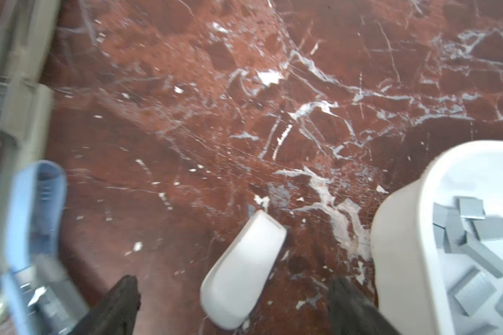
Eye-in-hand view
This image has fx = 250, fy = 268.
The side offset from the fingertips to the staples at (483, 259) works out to 6.6 in right.
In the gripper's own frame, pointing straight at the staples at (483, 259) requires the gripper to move down.
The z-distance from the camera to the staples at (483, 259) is 6.4 in.
